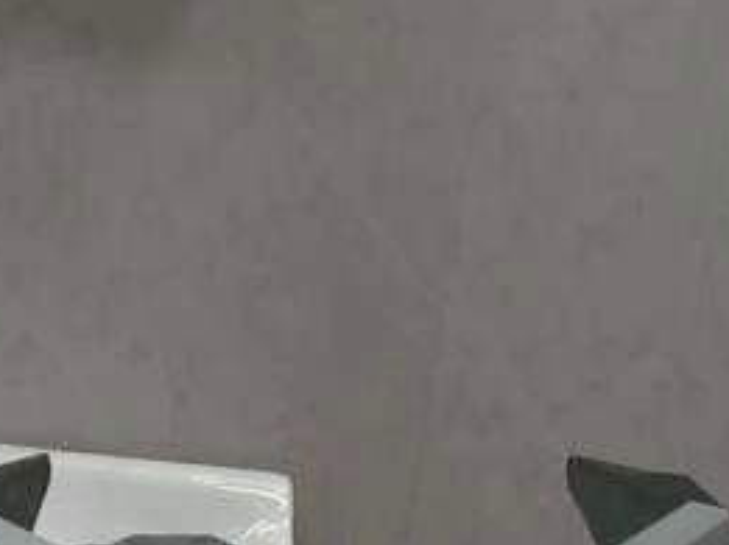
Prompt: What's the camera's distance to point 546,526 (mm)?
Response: The range from the camera to point 546,526 is 733 mm.

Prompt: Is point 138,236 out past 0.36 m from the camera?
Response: yep

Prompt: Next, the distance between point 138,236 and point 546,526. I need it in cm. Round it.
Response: The real-world distance between point 138,236 and point 546,526 is approximately 33 cm.

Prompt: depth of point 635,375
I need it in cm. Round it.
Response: From the viewpoint of this photo, point 635,375 is 72 cm away.

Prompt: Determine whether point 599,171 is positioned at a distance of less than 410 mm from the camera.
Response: nope

